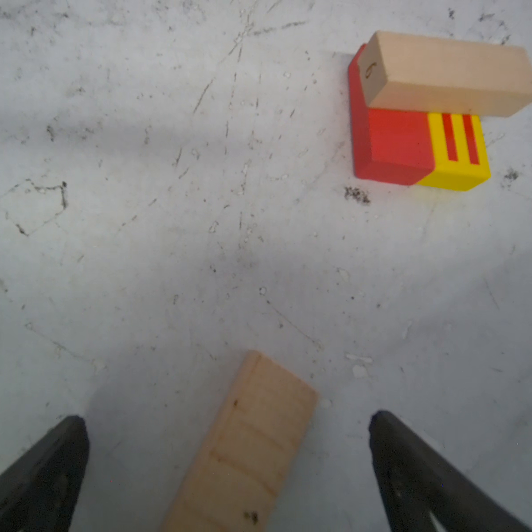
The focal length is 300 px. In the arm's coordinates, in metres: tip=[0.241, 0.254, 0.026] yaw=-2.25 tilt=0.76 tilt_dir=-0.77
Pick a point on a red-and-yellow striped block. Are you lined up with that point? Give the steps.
Red-and-yellow striped block: pixel (400, 147)
Where the gripper would land if lowered straight down: (222, 428)
Offset right in the picture ≈ 0.077 m
Offset up in the picture ≈ 0.101 m
Picture right, in the arm's axes = (cos(yaw), sin(yaw)) = (cos(-2.25), sin(-2.25)) = (-0.628, -0.778)
Picture up, in the arm's axes = (-sin(yaw), cos(yaw)) = (0.778, -0.628)
Move = offset right * picture right + offset up * picture up = 0.077 * (-0.628, -0.778) + 0.101 * (0.778, -0.628) = (0.030, -0.123) m
New position = tip + move = (0.241, 0.254) + (0.030, -0.123) = (0.271, 0.131) m
Distance to move = sqrt(0.030^2 + (-0.123)^2) = 0.127 m
Lined up (within 0.02 m)? 0.127 >= 0.02, so no
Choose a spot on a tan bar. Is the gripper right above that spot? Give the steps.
Tan bar: pixel (450, 73)
Where the gripper would land if lowered straight down: (222, 428)
Offset right in the picture ≈ 0.094 m
Offset up in the picture ≈ 0.124 m
Picture right, in the arm's axes = (cos(yaw), sin(yaw)) = (cos(-2.25), sin(-2.25)) = (-0.628, -0.778)
Picture up, in the arm's axes = (-sin(yaw), cos(yaw)) = (0.778, -0.628)
Move = offset right * picture right + offset up * picture up = 0.094 * (-0.628, -0.778) + 0.124 * (0.778, -0.628) = (0.037, -0.151) m
New position = tip + move = (0.241, 0.254) + (0.037, -0.151) = (0.278, 0.103) m
Distance to move = sqrt(0.037^2 + (-0.151)^2) = 0.155 m
Lined up (within 0.02 m)? 0.155 >= 0.02, so no
